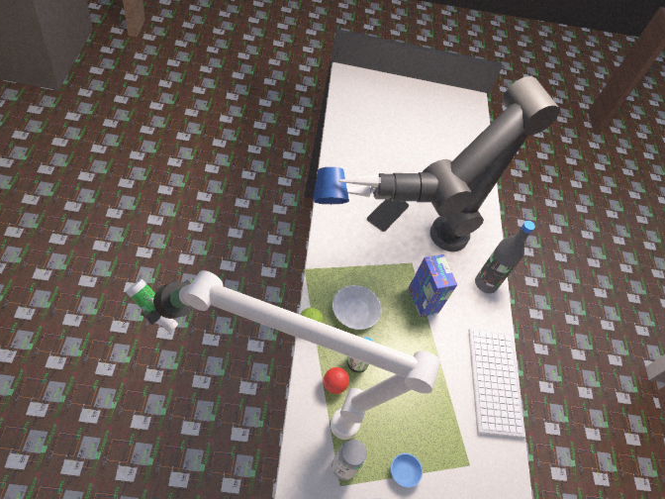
1. What's the range from the camera to the point at (480, 109)? In cm, please. Digits only.
222
2. how far apart the keyboard near (496, 384) and the plate near (356, 307)
In cm, please. Digits only.
44
3. Compute the depth difference, the keyboard near (496, 384) minus the bottle near (146, 302). In cm, please. Digits only.
23
4. Need depth of the point at (396, 332) from the camera. In cm, please. Digits only.
160
5. how far is the phone near (387, 214) from the bottle near (146, 302) in real life
In cm, please. Digits only.
83
